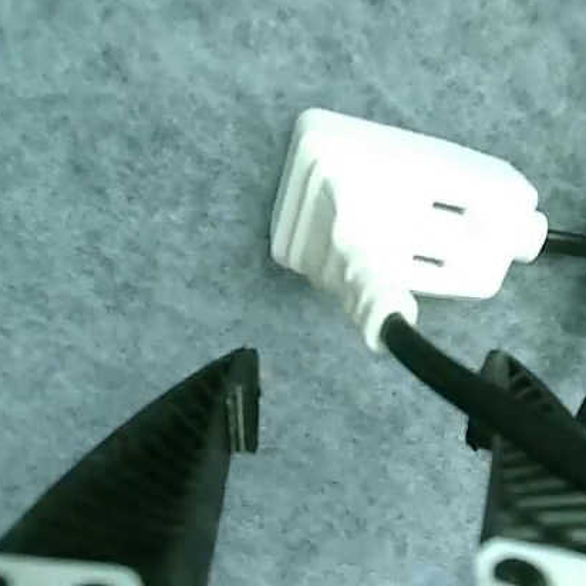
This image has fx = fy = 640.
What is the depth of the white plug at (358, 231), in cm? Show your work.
Real size ≈ 5.0 cm
Endpoints: (273, 209), (507, 270)
Size in the image = √((507 − 273)² + (270 − 209)²) = 242 px
Depth = focal length × real size / size in the image = 640 × 5.0 / 242 = 13.2 cm
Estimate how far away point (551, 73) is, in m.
0.132
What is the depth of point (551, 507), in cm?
8.2
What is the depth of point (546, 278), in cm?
14.9
